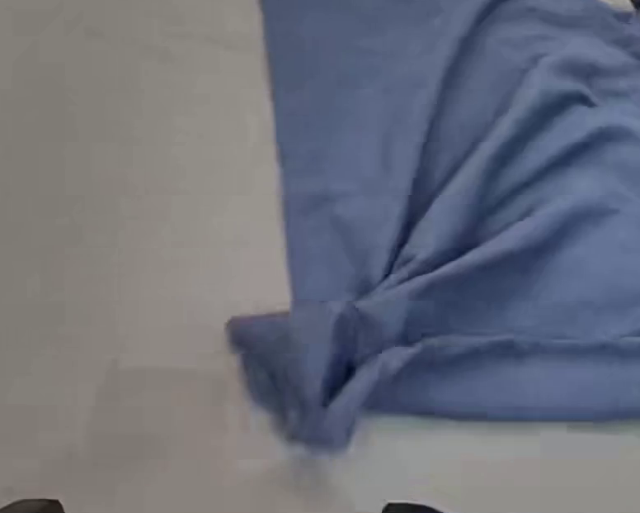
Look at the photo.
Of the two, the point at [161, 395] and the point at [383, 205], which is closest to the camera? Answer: The point at [161, 395].
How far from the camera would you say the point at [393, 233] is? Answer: 237 mm.
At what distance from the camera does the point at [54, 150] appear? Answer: 227 mm.
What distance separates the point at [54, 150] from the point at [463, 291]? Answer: 228 mm.
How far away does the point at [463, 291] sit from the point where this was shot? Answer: 226 mm.
